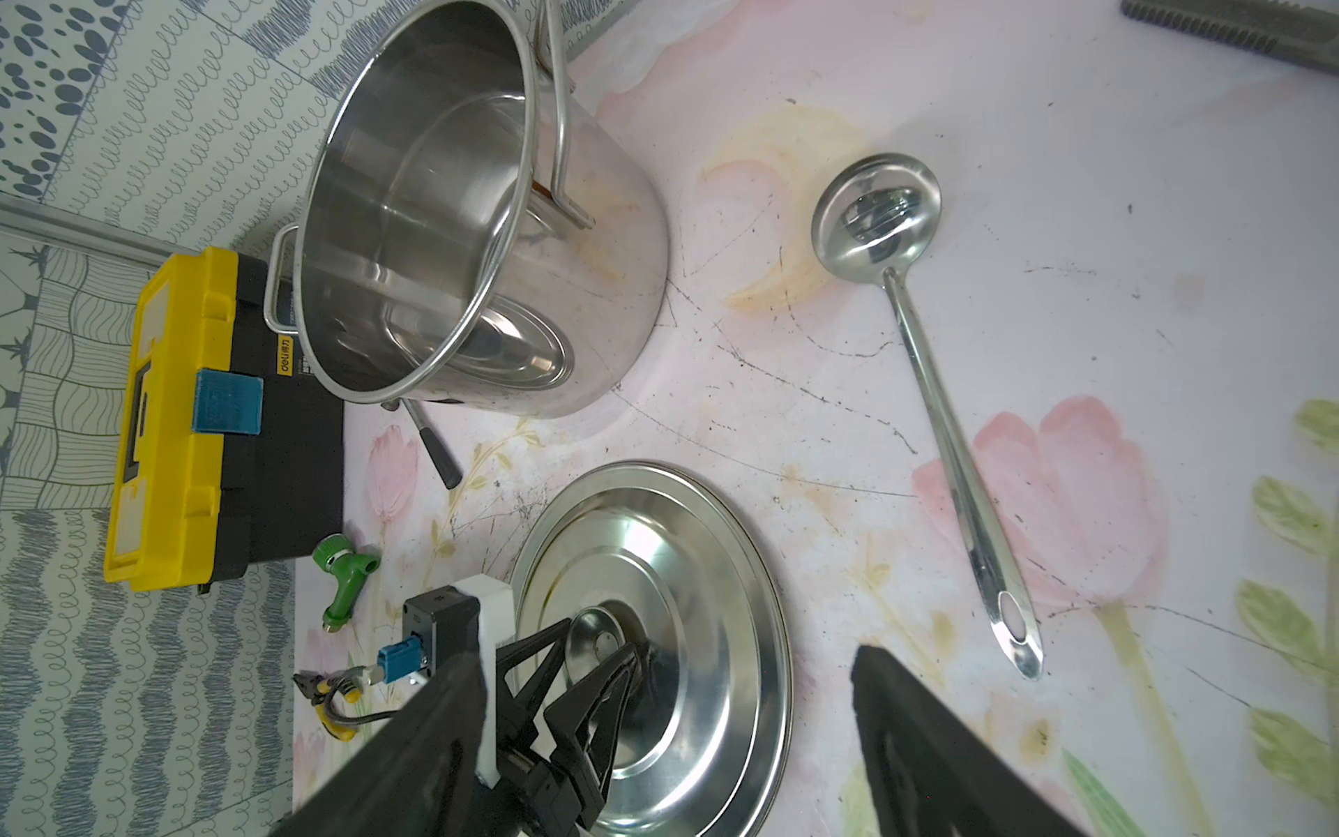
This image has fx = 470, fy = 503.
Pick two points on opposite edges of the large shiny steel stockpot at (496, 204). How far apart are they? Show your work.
Real size ≈ 29.2 cm
Edges: (311, 190), (664, 217)
Apparent size = sqrt((664 - 311)^2 + (217 - 190)^2) = 354 px
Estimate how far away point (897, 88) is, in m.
0.320
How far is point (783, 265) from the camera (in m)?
0.347
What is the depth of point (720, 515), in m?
0.341
